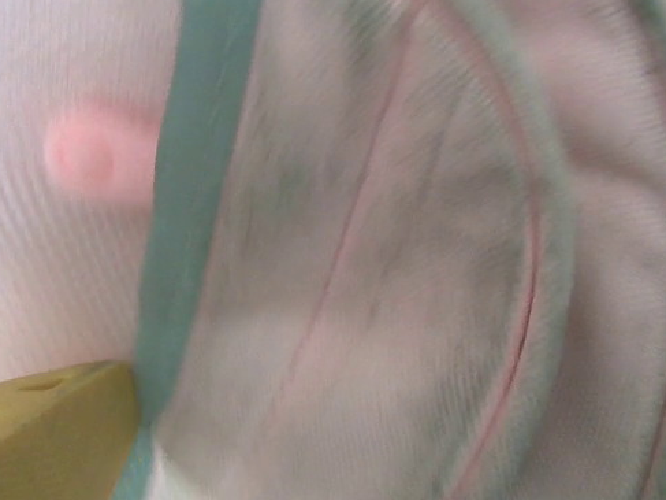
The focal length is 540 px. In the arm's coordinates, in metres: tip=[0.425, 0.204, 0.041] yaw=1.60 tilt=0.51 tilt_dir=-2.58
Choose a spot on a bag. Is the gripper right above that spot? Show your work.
Bag: pixel (435, 276)
Where the gripper would land: (401, 384)
Offset right in the image ≈ 0.007 m
Offset up in the image ≈ 0.021 m
Image right, in the arm's axes = (cos(yaw), sin(yaw)) = (cos(1.60), sin(1.60)) = (-0.029, 1.000)
Image up, in the arm's axes = (-sin(yaw), cos(yaw)) = (-1.000, -0.029)
Move = offset right × image right + offset up × image up = 0.007 × (-0.029, 1.000) + 0.021 × (-1.000, -0.029) = (-0.021, 0.006) m
Goal = tip + move = (0.425, 0.204) + (-0.021, 0.006) = (0.404, 0.210) m
Distance to move = √((-0.021)² + 0.006²) = 0.022 m
Lined up (within 0.02 m)? 0.022 ≥ 0.02, so no
